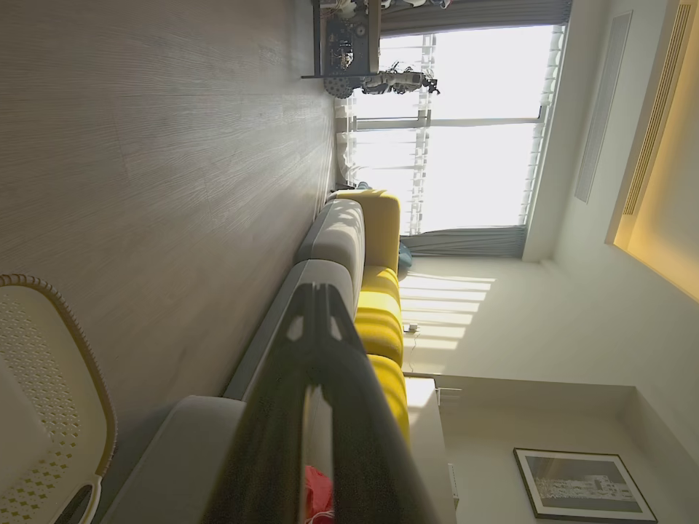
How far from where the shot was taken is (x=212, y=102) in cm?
101.7

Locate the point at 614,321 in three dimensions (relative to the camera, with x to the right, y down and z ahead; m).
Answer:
(2.396, 0.537, 3.326)

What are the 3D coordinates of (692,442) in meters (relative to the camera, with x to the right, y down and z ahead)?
(2.161, 1.144, 2.283)

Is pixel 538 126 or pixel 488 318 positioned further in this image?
pixel 538 126

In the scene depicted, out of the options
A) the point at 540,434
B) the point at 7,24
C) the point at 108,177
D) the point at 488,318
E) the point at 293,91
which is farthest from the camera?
the point at 488,318

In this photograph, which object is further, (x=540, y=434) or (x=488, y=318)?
(x=488, y=318)

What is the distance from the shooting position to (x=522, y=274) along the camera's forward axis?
4.053 m

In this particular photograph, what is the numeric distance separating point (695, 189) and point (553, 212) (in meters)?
1.499

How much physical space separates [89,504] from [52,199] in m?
0.430

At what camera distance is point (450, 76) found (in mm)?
3659

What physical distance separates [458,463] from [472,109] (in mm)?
3330

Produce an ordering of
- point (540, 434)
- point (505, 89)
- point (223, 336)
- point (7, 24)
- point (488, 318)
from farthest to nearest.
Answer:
point (505, 89)
point (488, 318)
point (540, 434)
point (223, 336)
point (7, 24)

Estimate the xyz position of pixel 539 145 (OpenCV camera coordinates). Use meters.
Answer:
(2.078, -1.290, 3.974)

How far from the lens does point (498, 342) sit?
2.938 metres

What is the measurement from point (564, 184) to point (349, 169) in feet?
7.926

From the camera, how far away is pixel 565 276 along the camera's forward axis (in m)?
4.071

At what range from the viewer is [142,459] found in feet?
1.883

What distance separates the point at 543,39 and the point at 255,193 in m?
3.719

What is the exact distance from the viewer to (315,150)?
266.7 centimetres

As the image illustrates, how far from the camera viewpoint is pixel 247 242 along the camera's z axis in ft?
4.435

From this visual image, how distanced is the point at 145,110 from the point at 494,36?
3874 millimetres

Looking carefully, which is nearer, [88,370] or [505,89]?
[88,370]

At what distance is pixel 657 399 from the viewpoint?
2541 millimetres
